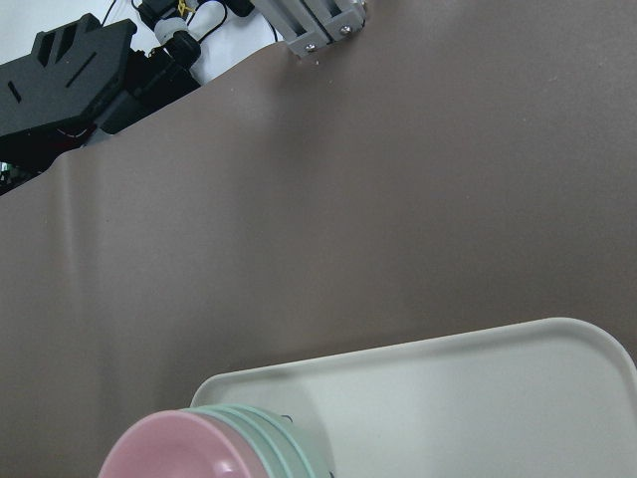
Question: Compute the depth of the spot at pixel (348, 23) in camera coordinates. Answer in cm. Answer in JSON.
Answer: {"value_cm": 36.9}

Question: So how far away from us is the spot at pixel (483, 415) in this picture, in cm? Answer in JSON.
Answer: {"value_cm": 27.6}

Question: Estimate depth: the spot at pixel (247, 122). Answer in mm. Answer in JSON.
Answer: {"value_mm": 420}

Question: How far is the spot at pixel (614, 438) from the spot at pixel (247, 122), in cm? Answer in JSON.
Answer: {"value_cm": 35.5}

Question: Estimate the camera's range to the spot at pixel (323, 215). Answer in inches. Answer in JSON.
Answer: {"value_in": 14.2}

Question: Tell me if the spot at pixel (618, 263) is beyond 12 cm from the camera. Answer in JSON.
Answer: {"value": true}

